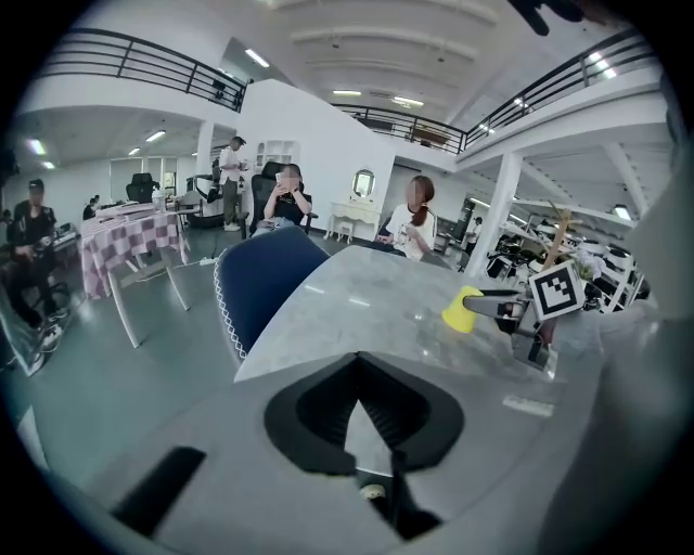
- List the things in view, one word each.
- Table, chair, cup, gripper, marker, tablecloth, people, mirror, railing, lights
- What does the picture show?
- A fisheye view of a large indoor space with a grey table, a blue chair, a gripper near a yellow cup, and several people in the background.
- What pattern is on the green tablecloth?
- Checkered, but it's purplish and white, not green.
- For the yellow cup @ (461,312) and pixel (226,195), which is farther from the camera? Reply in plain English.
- It would be pixel (226,195).
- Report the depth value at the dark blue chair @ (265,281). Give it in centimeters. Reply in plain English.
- Estimated at 27.6 cm.
